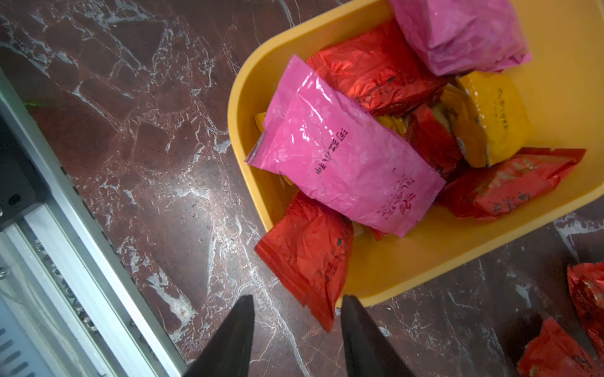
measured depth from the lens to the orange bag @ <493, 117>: 13.6 cm
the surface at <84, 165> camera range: 18.8 cm
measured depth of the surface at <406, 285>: 13.3 cm
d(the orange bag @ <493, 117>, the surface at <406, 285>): 11.5 cm
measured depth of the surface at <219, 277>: 19.5 cm
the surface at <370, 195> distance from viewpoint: 12.9 cm
